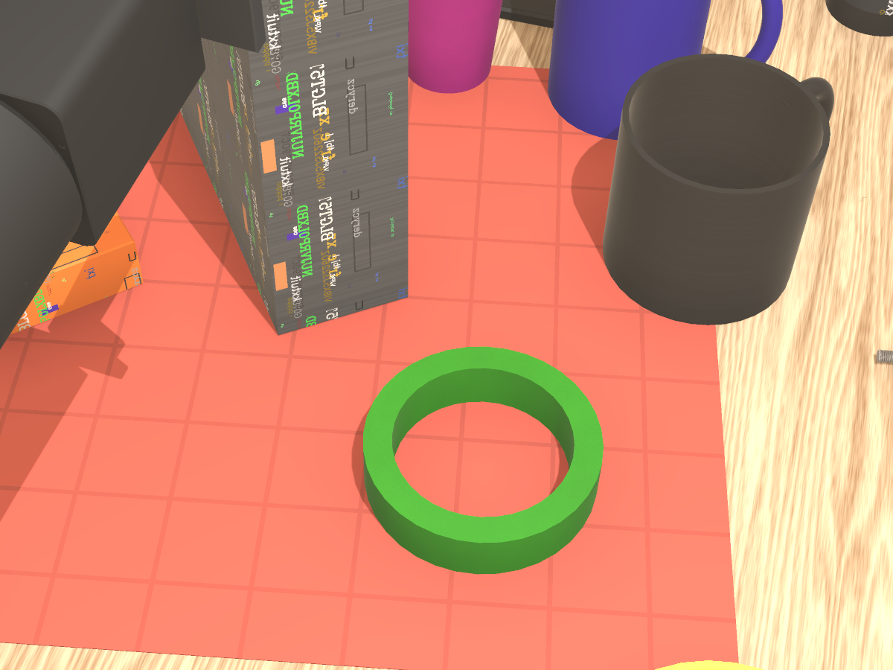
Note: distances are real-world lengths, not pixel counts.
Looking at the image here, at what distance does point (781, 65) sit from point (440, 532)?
14.53 inches

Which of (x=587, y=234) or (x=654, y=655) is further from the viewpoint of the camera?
(x=587, y=234)

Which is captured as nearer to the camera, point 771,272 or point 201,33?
point 201,33

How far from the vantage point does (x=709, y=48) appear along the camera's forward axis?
818 millimetres

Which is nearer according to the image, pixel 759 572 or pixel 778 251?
pixel 759 572

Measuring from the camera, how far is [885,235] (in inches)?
28.67

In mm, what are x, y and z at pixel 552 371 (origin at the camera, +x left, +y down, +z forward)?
(-46, 16, 638)

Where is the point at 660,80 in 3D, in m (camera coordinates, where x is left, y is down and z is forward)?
(-0.098, -0.117, 0.678)

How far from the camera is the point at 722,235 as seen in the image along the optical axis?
0.642 metres

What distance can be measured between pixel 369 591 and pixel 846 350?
25.1cm

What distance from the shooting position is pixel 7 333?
330mm

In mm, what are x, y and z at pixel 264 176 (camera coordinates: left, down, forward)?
(74, -64, 601)

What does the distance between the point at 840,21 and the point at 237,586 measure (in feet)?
1.569

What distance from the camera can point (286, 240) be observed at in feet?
2.079

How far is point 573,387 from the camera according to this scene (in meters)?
0.633

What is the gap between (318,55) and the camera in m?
0.565

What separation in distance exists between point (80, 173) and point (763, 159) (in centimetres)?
44.1

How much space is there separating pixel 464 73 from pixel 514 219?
0.097m

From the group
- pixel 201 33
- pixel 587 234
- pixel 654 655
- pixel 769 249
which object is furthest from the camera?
pixel 587 234

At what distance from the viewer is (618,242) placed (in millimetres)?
686

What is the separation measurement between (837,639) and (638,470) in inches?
4.24

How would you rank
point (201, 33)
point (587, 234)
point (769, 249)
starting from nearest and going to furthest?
point (201, 33) → point (769, 249) → point (587, 234)

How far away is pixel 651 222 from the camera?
65.4 cm
